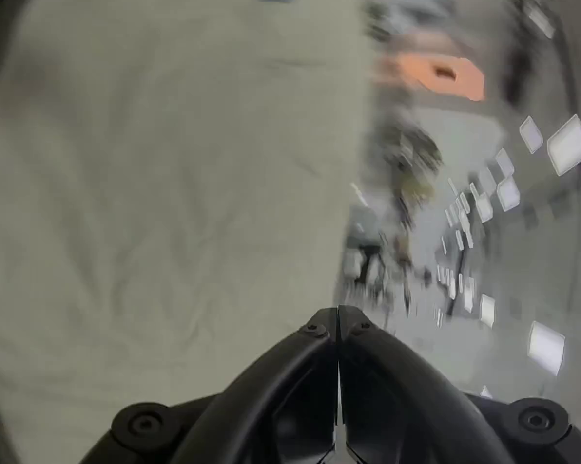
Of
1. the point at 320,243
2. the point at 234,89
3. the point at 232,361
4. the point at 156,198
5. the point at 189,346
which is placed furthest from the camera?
the point at 320,243

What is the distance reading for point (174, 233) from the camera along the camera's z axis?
320 mm

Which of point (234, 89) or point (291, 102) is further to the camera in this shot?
point (291, 102)

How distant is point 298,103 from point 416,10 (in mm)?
2785

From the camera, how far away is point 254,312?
566 millimetres

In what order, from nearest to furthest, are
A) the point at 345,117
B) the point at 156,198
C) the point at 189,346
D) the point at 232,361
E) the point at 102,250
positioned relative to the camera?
the point at 102,250, the point at 156,198, the point at 189,346, the point at 232,361, the point at 345,117

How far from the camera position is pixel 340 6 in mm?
472

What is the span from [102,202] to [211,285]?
223mm

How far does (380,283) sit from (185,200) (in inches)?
176.74

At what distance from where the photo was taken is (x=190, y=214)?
334 millimetres

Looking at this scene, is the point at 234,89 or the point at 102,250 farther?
the point at 234,89

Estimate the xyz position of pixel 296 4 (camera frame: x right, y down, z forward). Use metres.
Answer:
(-0.008, -0.365, 0.348)

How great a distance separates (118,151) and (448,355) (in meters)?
6.601

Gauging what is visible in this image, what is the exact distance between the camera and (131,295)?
11.11 inches

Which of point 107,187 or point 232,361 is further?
point 232,361

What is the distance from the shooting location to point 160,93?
237mm

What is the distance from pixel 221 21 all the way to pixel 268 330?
24.61 inches

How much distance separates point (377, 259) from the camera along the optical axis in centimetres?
416.2

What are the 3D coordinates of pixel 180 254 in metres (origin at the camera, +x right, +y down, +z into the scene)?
(-0.139, 0.031, 0.337)

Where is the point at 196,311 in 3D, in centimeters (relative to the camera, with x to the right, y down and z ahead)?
(-14.2, 11.9, 39.5)

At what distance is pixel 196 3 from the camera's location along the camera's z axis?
0.709 ft

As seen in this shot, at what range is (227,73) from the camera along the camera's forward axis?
0.301m

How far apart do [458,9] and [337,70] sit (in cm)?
268.5
